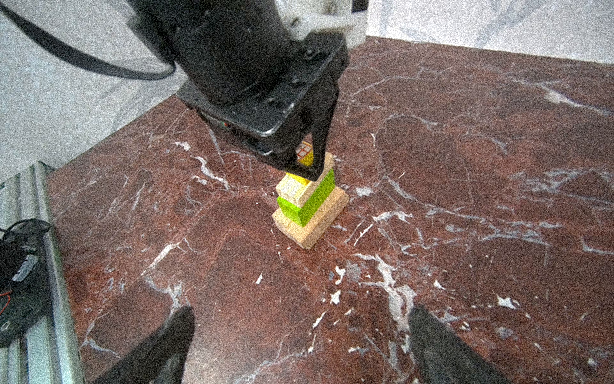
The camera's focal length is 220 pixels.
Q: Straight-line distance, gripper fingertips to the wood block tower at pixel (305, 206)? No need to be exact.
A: 13 cm
